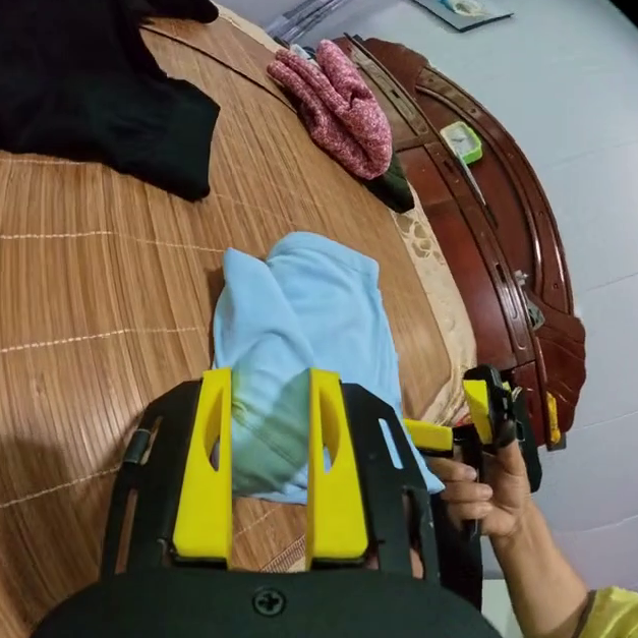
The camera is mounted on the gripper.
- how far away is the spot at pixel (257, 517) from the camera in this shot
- ~0.179 metres
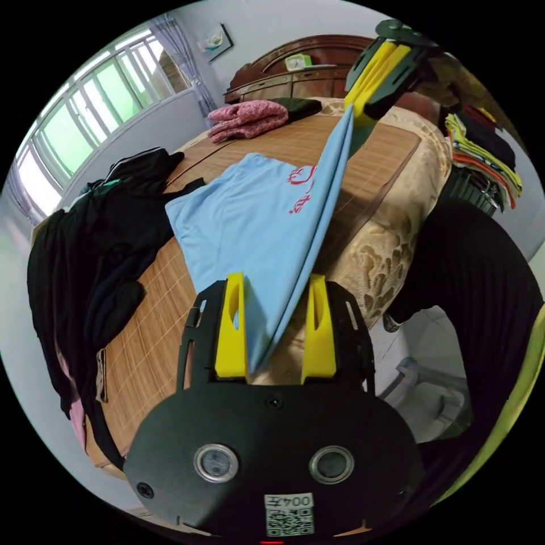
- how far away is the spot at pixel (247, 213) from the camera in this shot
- ~0.304 metres
